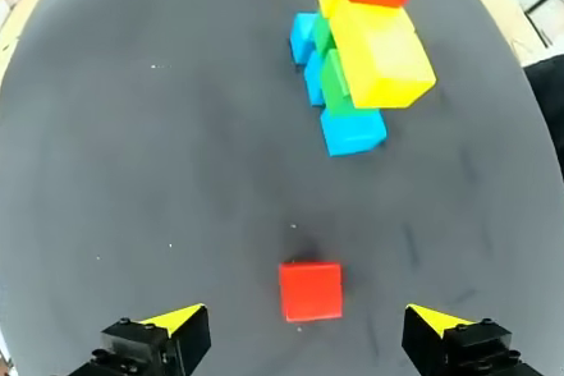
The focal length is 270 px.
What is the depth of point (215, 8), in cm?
17.3
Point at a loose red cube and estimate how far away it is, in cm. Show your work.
Location: (310, 293)
Opposite edges: (280, 292), (342, 292)
Size in the image = 342 - 280 = 62 px
Real size ≈ 3.3 cm
Distance from the camera = focal length × real size / size in the image = 270 × 3.3 / 62 = 14.4 cm
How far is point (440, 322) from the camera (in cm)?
8.4
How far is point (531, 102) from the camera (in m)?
0.256
